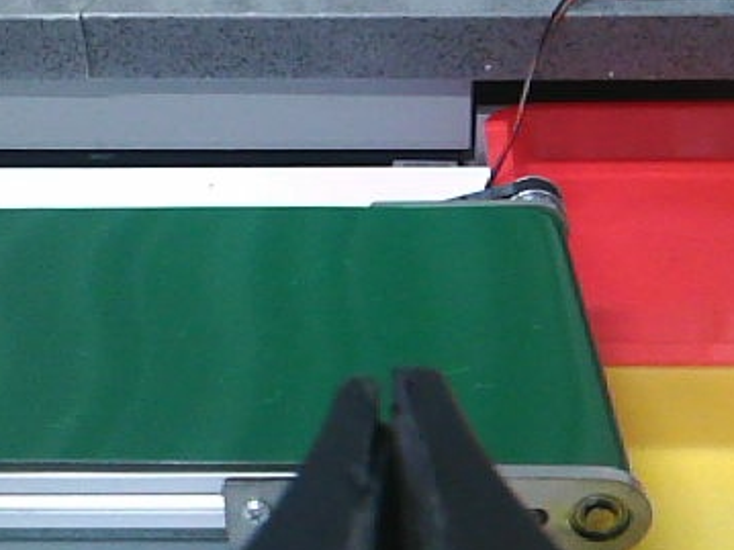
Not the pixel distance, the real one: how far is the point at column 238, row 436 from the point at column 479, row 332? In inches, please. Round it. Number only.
3
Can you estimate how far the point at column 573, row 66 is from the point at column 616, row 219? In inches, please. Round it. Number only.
4
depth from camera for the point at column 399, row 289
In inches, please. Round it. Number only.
14
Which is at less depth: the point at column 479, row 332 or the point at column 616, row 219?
point at column 479, row 332
